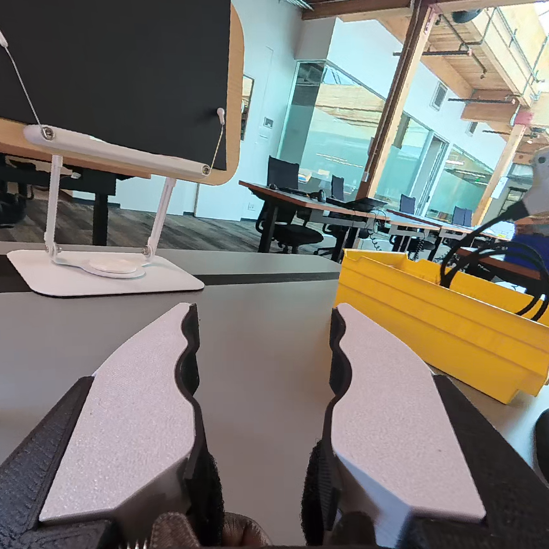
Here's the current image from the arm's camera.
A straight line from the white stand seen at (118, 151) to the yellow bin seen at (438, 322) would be 42.8 cm long.
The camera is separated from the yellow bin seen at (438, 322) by 44.5 cm.
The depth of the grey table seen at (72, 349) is 29.5 cm.
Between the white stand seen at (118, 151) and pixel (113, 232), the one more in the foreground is the white stand seen at (118, 151).
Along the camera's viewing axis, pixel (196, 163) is 49.8 cm out.
